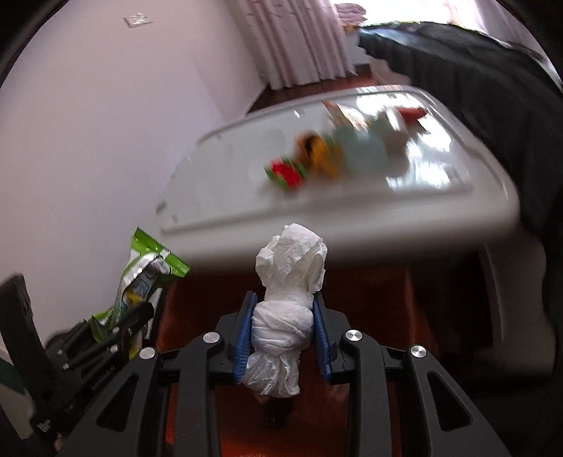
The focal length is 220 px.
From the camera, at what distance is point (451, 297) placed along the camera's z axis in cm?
37.6

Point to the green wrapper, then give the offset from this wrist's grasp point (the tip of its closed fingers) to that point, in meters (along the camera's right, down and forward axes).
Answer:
(148, 271), offset (-0.121, -0.013, 0.035)

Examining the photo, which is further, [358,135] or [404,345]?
[358,135]

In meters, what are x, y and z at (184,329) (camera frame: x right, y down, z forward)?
(-0.165, 0.141, 0.313)

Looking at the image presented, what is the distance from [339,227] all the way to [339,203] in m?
0.043

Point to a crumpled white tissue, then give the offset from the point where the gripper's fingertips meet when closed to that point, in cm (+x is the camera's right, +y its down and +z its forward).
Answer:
[289, 278], offset (0.2, -1.9, -1.5)

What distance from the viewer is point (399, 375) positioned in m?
0.061

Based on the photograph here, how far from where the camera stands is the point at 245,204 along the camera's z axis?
1.044 feet

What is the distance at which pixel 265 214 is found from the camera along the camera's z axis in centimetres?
29.3

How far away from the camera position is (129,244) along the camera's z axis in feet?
1.801

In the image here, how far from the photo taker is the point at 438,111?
29.3 cm

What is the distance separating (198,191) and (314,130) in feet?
0.843

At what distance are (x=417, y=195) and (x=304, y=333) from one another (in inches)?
8.82

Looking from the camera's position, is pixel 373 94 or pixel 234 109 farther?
pixel 234 109

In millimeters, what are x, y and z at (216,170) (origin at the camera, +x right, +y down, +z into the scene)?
(-139, -155, 417)

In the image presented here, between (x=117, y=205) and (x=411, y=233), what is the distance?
28.16 inches

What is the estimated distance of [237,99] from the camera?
1.212 meters

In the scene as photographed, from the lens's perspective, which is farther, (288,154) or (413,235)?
(288,154)

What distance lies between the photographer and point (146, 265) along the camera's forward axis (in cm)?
16.6
